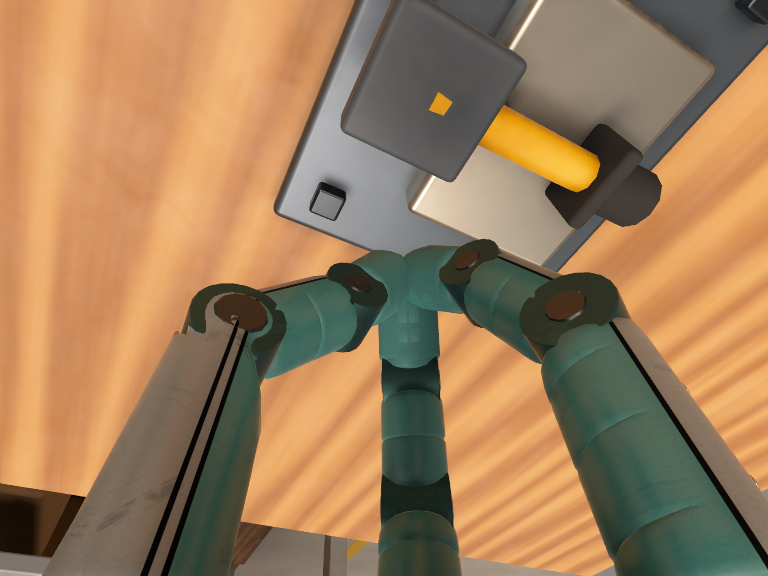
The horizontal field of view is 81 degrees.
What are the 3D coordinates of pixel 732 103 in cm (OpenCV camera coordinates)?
(18.5, -9.8, 23.9)

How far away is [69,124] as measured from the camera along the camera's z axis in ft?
0.752

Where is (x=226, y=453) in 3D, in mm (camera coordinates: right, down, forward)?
(-22, 23, 64)

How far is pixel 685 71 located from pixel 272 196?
209 mm

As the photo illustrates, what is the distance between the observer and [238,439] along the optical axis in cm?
6.7

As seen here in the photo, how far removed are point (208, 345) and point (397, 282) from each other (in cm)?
5.9

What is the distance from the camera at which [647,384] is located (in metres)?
0.064

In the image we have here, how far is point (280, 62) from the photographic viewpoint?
0.708 ft

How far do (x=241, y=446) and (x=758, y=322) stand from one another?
1.372 ft

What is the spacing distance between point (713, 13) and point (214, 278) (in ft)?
0.975

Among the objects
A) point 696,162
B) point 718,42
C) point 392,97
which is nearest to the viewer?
point 392,97

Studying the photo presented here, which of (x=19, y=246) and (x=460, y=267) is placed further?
(x=19, y=246)

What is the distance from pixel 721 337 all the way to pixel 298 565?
2.833m

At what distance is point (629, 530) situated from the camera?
2.11 inches

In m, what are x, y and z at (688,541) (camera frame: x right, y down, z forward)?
(0.032, 0.027, 0.048)

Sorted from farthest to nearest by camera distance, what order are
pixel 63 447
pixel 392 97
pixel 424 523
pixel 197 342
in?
pixel 63 447
pixel 392 97
pixel 424 523
pixel 197 342

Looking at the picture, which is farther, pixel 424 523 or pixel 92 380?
pixel 92 380

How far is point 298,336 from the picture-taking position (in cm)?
9.2

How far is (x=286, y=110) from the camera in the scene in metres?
0.230

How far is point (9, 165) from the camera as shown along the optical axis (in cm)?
24.1

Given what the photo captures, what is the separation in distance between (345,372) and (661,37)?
285 mm

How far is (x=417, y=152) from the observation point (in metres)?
0.177

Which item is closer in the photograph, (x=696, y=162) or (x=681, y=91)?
(x=681, y=91)
